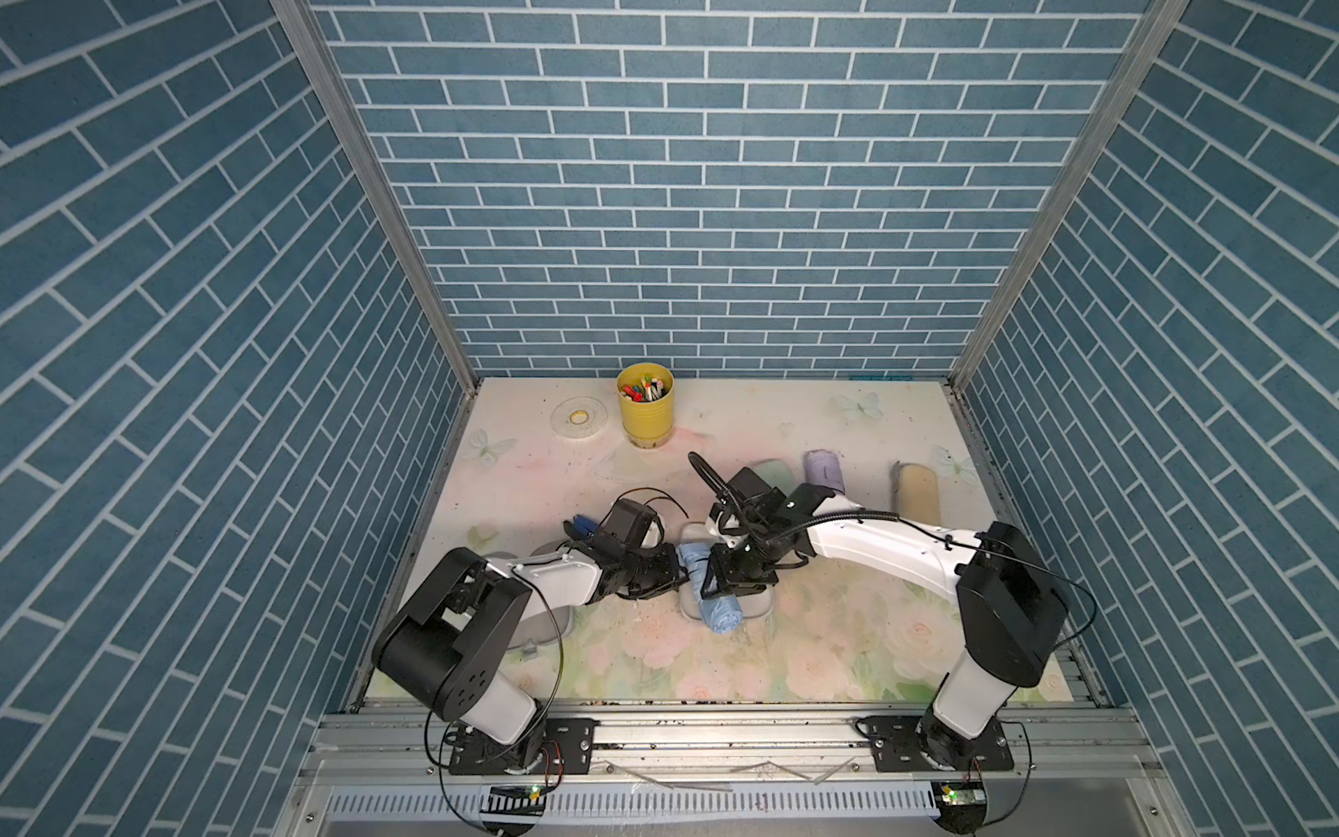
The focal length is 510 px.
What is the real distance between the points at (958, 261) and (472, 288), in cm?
99.7
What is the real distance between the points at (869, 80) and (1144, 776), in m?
1.098
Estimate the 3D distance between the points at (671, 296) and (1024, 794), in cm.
100.4
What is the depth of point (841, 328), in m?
1.157
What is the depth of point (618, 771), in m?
0.742
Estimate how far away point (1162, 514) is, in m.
0.729
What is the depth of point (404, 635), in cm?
46.1
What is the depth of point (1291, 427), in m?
0.572
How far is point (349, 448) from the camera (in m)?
0.838
